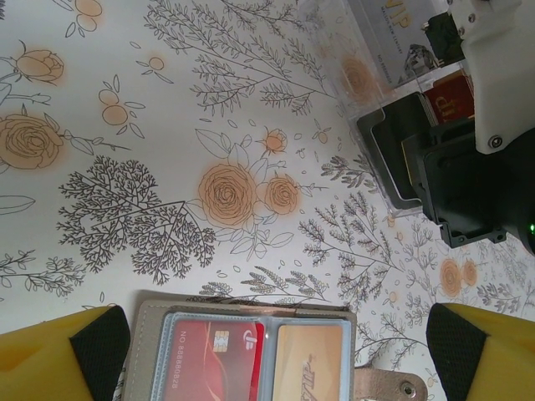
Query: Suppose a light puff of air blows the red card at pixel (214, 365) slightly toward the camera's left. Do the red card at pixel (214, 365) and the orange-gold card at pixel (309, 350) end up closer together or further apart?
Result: further apart
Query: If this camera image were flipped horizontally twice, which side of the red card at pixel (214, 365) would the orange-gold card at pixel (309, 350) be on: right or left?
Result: right
